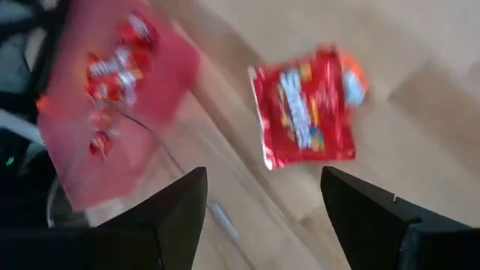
Depth-wise, along the approach, the red candy packet near 297,85 lies in front of the fingers by 9 cm.
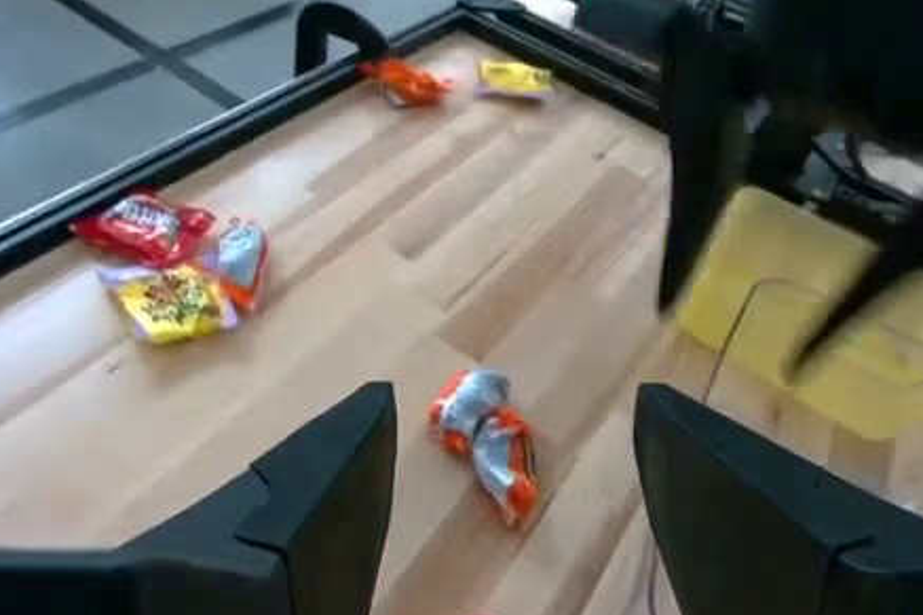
Depth-wise, along the approach, the red candy packet near 148,229 lies in front of the fingers by 35 cm.
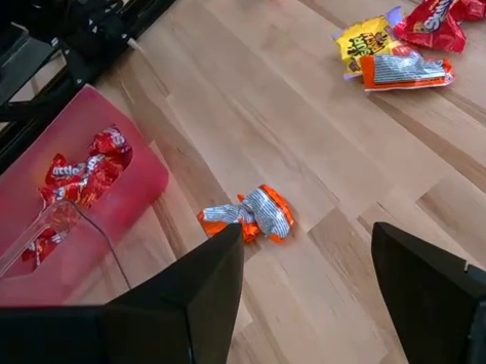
Depth-wise, along the approach, the red candy packet near 429,29 lies in front of the fingers by 25 cm.
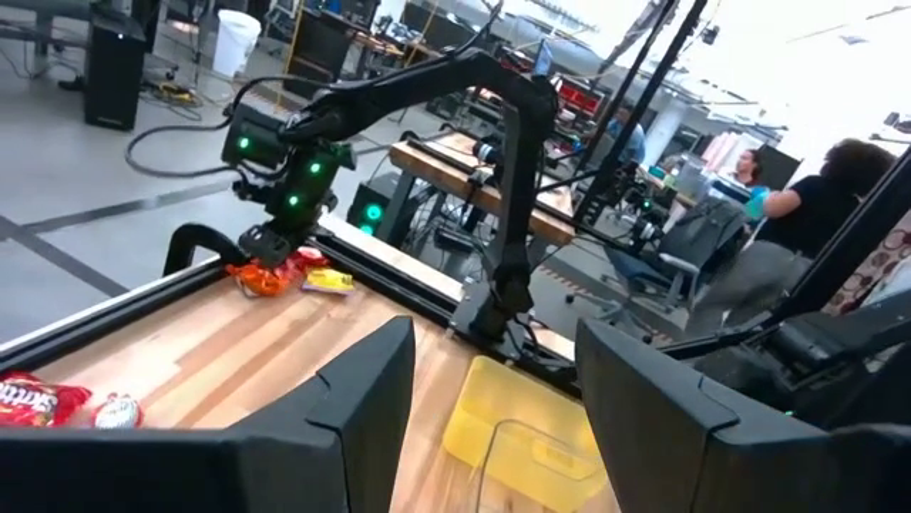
Depth-wise, along the approach, the red candy packet near 39,405 lies in front of the fingers by 21 cm.
